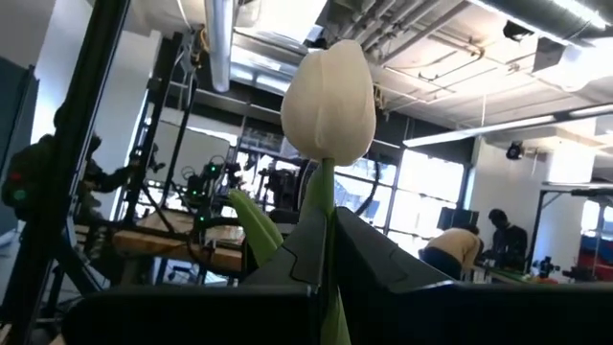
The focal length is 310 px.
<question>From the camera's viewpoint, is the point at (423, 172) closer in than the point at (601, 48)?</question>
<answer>no</answer>
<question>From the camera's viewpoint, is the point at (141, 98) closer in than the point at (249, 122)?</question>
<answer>yes</answer>
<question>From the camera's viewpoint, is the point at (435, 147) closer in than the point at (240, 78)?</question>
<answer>no</answer>
